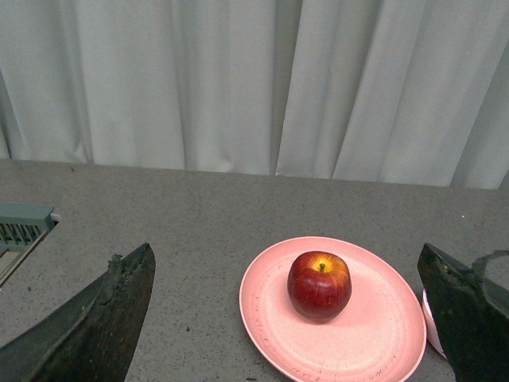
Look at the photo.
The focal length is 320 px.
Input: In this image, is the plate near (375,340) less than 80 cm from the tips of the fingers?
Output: Yes.
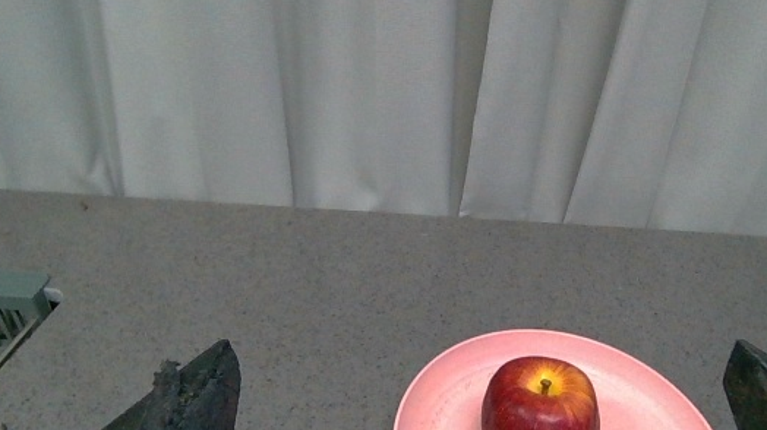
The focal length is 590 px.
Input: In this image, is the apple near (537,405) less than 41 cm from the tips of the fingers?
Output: Yes.
